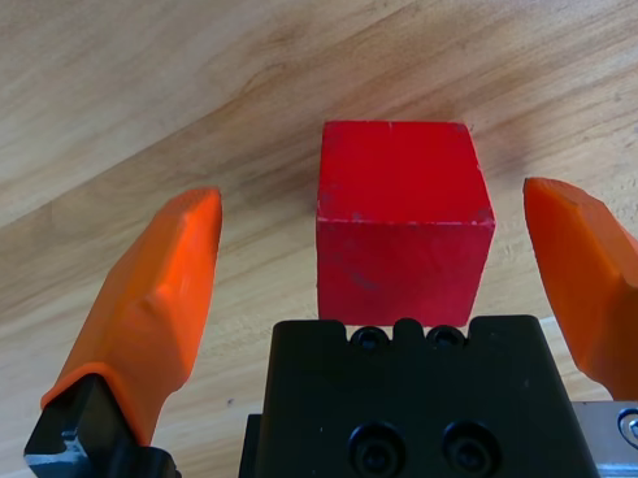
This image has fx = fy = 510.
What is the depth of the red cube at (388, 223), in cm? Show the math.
Physical size ≈ 3.8 cm
Endpoints: (316, 223), (494, 223)
Size in the image = 494 - 316 = 178 px
Distance from the camera = focal length × physical size / size in the image = 510 × 3.8 / 178 = 10.9 cm
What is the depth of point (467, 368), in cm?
6.2
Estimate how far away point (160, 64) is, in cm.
13.5
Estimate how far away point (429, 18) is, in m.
0.125
